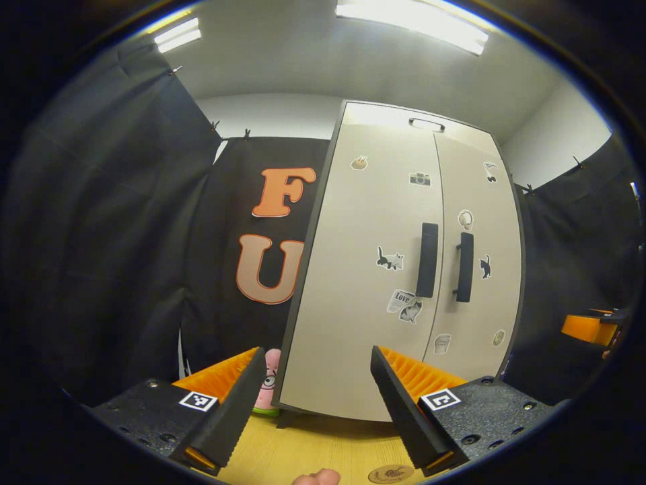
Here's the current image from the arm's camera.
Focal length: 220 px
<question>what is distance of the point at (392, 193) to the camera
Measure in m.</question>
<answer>About 0.430 m.</answer>
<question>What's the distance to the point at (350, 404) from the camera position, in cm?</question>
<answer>About 33.3 cm.</answer>
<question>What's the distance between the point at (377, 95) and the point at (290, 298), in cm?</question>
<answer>About 193.2 cm.</answer>
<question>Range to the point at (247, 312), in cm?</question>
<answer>About 84.2 cm.</answer>
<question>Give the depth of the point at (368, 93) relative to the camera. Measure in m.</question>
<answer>About 1.430 m.</answer>
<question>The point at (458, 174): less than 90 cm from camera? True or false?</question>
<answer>True.</answer>
